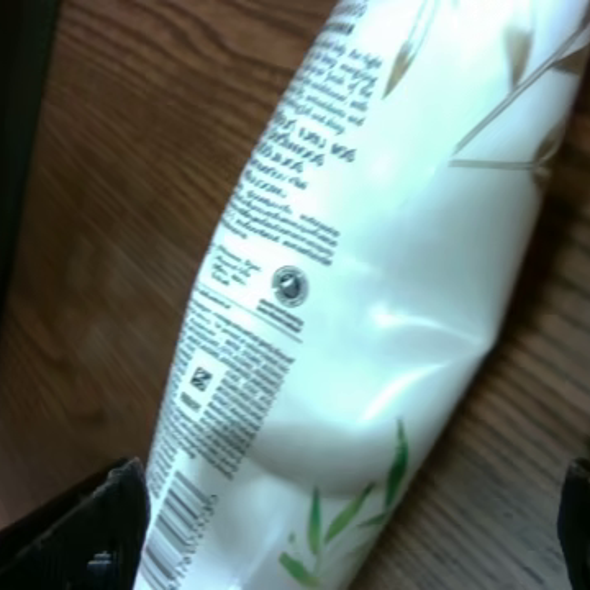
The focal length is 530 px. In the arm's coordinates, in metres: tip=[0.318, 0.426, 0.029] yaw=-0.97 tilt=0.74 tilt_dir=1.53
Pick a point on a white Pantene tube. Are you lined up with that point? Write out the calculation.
White Pantene tube: at (358, 277)
Spot straight below the gripper: (381, 471)
Error right in the picture ≈ -0.001 m
Error up in the picture ≈ 0.038 m
Picture right, in the arm's axes = (cos(yaw), sin(yaw)) = (cos(-0.97), sin(-0.97)) = (0.565, -0.825)
Picture up, in the arm's axes = (-sin(yaw), cos(yaw)) = (0.825, 0.565)
Move = error right × picture right + error up × picture up = -0.001 × (0.565, -0.825) + 0.038 × (0.825, 0.565) = (0.031, 0.022) m
New position = tip + move = (0.318, 0.426) + (0.031, 0.022) = (0.349, 0.448) m
Length of the move = √(0.031² + 0.022²) = 0.038 m
Lined up (within 0.02 m)? 0.038 ≥ 0.02, so no
